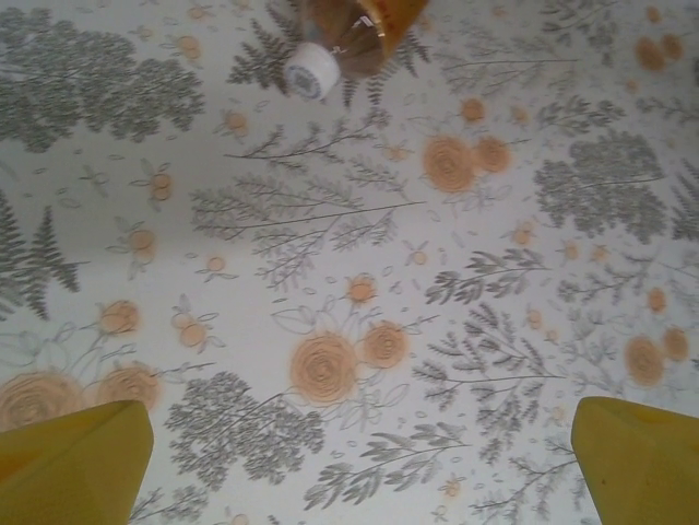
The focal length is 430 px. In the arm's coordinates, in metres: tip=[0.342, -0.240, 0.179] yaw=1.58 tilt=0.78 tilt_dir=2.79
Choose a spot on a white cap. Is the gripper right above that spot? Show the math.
White cap: pixel (311, 68)
Where the gripper would land: (265, 395)
Error right in the picture ≈ 0.011 m
Error up in the picture ≈ 0.182 m
Picture right, in the arm's axes = (cos(yaw), sin(yaw)) = (cos(1.58), sin(1.58)) = (-0.009, 1.000)
Picture up, in the arm's axes = (-sin(yaw), cos(yaw)) = (-1.000, -0.009)
Move = error right * picture right + error up * picture up = 0.011 * (-0.009, 1.000) + 0.182 * (-1.000, -0.009) = (-0.182, 0.009) m
New position = tip + move = (0.342, -0.240) + (-0.182, 0.009) = (0.160, -0.231) m
Distance to move = sqrt((-0.182)^2 + 0.009^2) = 0.182 m
Lined up (within 0.02 m)? 0.182 >= 0.02, so no
